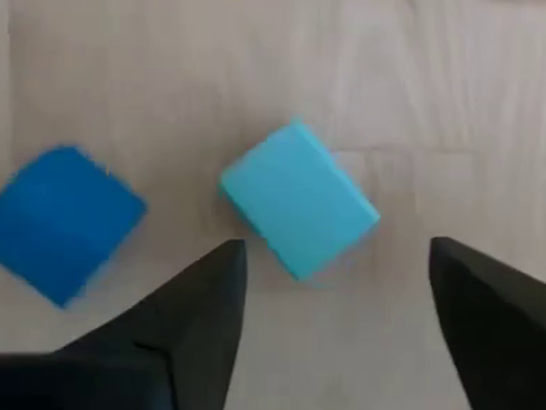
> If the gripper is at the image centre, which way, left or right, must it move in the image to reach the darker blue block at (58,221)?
left
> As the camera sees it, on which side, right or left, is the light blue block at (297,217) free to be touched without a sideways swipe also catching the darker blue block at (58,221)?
right
